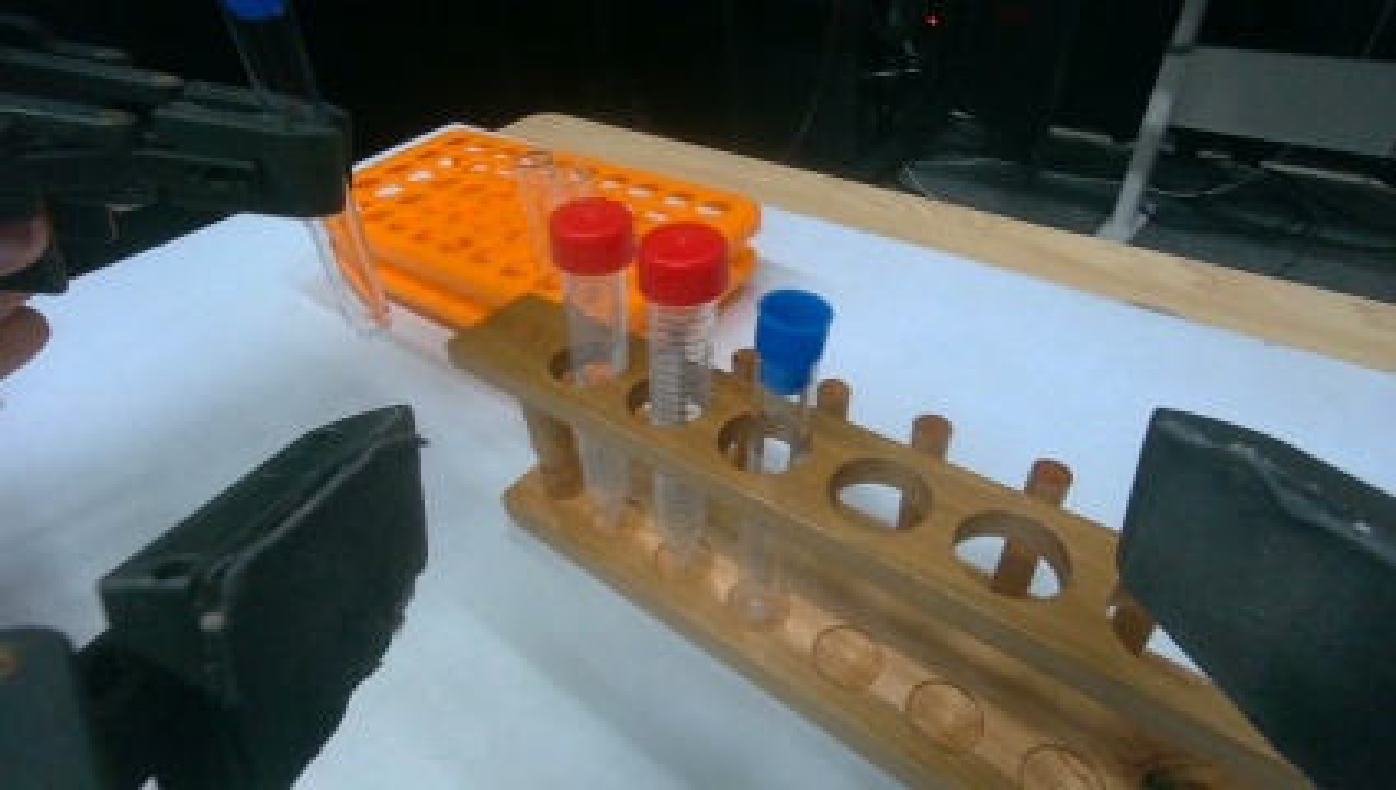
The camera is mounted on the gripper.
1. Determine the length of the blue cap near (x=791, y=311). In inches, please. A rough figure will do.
close to 1 inch
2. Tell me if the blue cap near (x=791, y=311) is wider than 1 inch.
No
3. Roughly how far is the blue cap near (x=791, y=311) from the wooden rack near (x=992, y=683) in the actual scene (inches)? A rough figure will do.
About 5 inches, straight-line.
